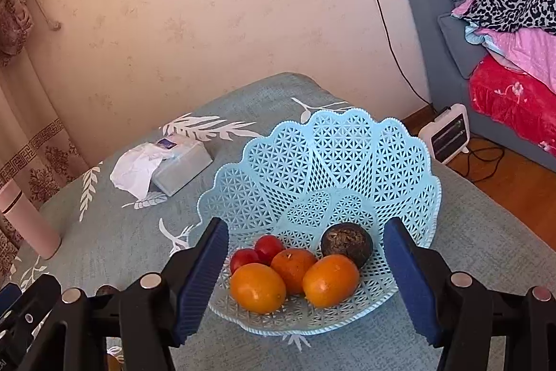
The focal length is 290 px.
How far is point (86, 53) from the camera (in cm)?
88.3
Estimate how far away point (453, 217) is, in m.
0.216
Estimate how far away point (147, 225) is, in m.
0.359
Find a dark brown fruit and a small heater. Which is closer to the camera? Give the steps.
Dark brown fruit: pixel (347, 244), depth ≈ 21.4 cm
Small heater: pixel (445, 132), depth ≈ 120.6 cm
Comparison: 21.4 < 120.6
Answer: dark brown fruit
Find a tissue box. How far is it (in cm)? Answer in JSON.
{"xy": [173, 163], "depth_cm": 39.9}
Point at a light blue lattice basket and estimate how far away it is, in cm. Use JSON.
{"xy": [331, 161], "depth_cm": 30.3}
